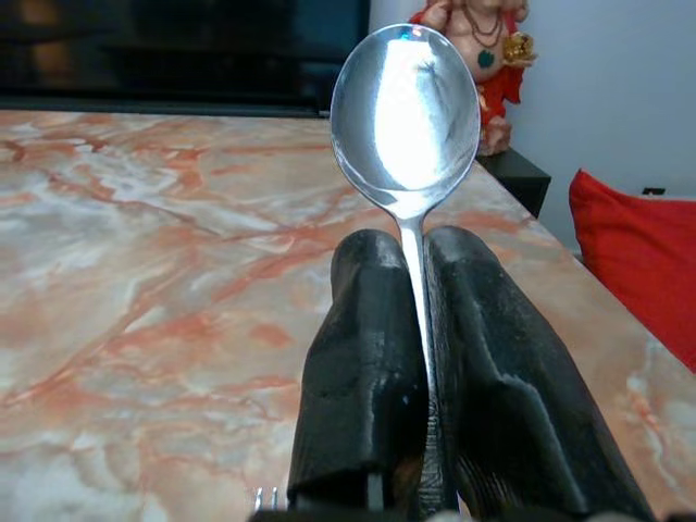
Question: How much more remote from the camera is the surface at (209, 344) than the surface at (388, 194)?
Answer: approximately 15 centimetres

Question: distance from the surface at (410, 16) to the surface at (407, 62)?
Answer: approximately 117 centimetres

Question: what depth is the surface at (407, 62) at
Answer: approximately 12 centimetres

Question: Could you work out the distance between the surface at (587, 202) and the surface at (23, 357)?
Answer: approximately 73 centimetres

